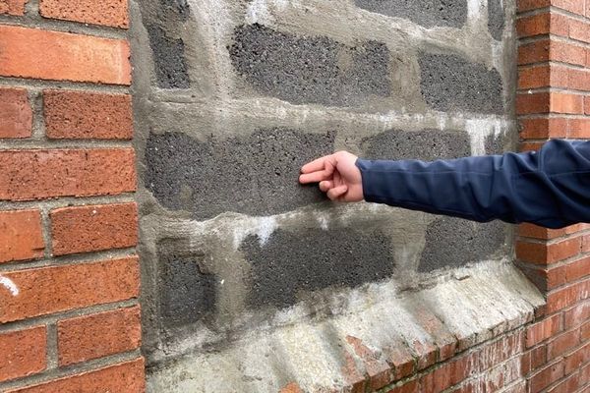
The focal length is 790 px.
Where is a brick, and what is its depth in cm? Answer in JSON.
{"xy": [88, 115], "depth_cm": 113.8}
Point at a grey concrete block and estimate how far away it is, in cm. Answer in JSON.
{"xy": [233, 172], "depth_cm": 139.2}
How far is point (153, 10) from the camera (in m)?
1.295
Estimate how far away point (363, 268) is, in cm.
160.4
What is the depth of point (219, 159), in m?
1.375
